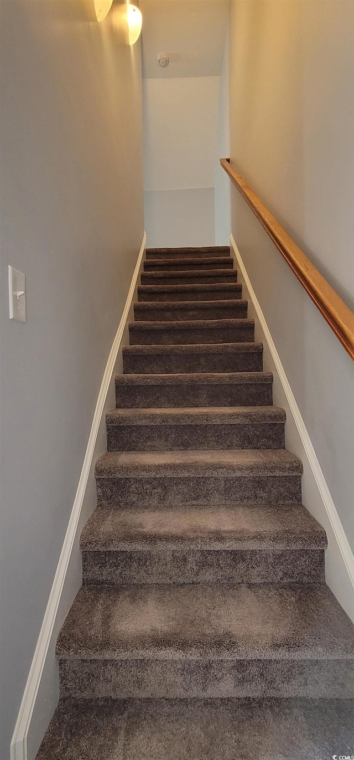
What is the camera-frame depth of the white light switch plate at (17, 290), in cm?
84.9
